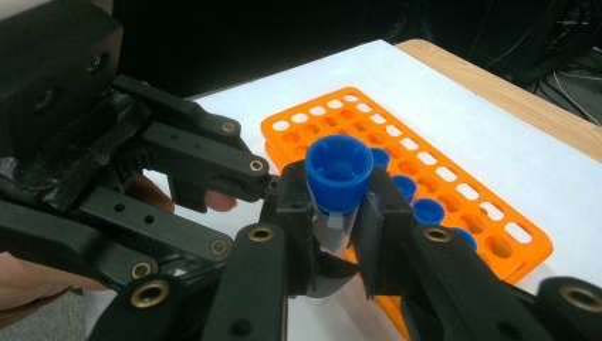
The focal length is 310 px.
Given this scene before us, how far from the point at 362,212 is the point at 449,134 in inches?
13.02

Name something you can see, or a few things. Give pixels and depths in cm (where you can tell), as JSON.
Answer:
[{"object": "blue cap", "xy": [338, 174]}, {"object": "orange rack", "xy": [284, 131], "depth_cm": 30.9}]

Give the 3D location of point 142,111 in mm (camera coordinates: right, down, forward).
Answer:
(-63, -23, 123)

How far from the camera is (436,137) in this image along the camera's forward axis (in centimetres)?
36.6

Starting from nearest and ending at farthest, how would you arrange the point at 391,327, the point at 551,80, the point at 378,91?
1. the point at 391,327
2. the point at 378,91
3. the point at 551,80

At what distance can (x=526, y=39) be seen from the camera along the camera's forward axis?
4.084ft

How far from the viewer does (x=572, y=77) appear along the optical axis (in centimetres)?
154.1

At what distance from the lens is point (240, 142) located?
0.137 metres

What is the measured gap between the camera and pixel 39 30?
8.4 centimetres

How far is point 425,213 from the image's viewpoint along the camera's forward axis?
6.23 inches

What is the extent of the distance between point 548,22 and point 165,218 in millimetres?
1615

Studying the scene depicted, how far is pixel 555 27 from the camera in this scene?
50.49 inches

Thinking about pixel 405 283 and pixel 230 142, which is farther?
pixel 230 142

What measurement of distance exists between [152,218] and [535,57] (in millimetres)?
1693

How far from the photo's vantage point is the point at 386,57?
0.498 m

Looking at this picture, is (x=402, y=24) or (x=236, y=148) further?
(x=402, y=24)

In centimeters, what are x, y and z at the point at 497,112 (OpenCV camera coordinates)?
(25.2, -7.3, 39.2)
